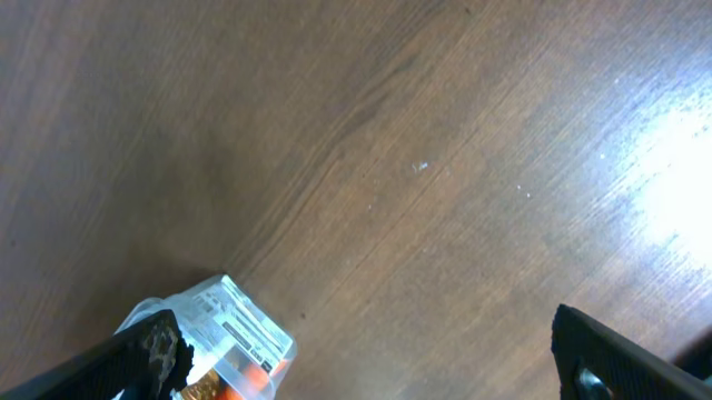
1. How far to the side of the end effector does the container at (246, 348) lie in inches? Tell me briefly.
Roughly 3.5 in to the left for the container at (246, 348).
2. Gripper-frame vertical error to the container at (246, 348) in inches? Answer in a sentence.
Go 6.5 in down.
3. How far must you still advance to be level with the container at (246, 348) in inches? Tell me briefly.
Approx. 5.8 in.
